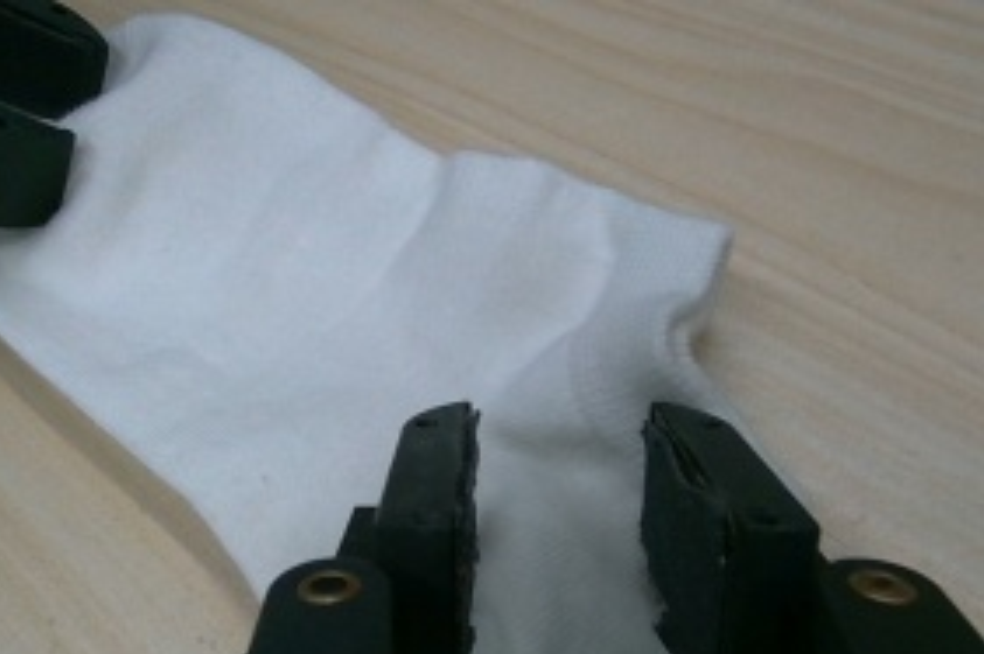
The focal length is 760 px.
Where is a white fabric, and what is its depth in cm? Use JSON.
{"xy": [288, 281], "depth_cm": 12.7}
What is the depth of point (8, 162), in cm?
13.6
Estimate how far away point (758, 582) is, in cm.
6.8
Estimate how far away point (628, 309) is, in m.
0.100
